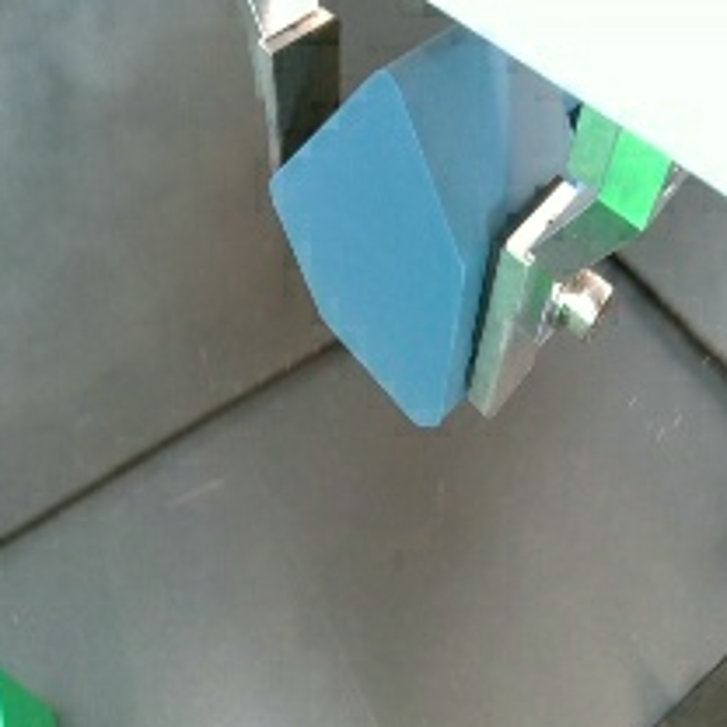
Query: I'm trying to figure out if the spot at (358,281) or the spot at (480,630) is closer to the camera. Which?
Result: spot at (358,281)
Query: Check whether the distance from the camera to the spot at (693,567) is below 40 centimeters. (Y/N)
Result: Y
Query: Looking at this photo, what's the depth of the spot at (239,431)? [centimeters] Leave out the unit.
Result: 29.5
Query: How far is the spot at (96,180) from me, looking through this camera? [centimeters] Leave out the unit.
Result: 26.2
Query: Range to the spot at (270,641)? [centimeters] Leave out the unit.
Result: 24.1
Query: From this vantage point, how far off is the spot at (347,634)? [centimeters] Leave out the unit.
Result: 24.3
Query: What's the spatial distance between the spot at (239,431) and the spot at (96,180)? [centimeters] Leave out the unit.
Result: 11.7
